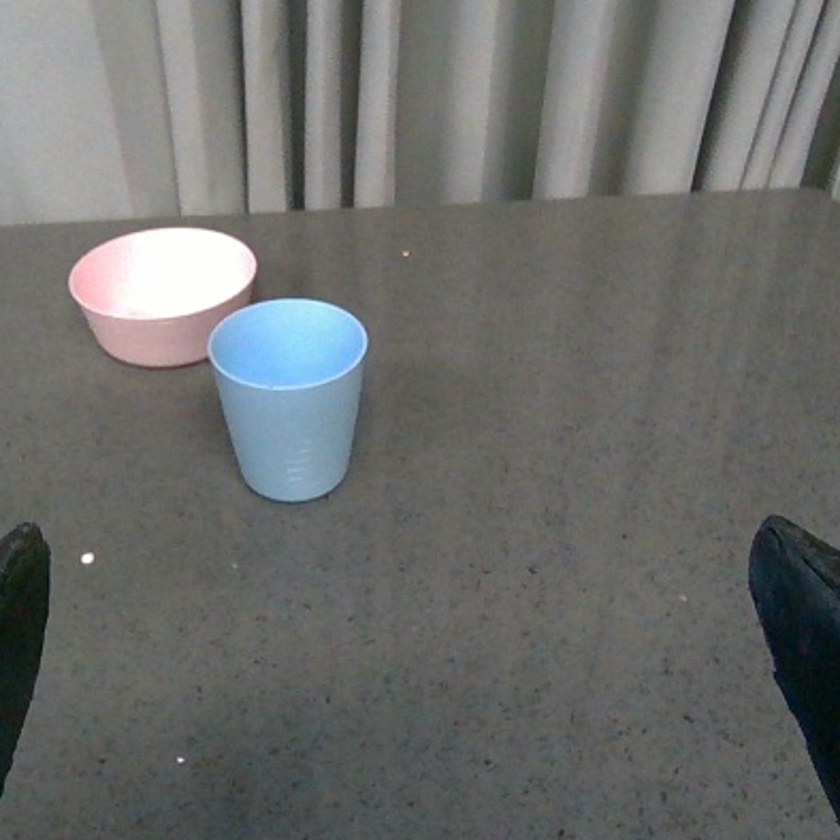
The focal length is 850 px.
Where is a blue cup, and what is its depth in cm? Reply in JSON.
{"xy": [286, 359], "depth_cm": 45.0}
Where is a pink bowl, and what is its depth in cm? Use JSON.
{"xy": [152, 291], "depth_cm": 59.4}
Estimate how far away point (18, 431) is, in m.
0.484
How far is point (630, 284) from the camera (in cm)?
61.6
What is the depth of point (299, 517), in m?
0.422
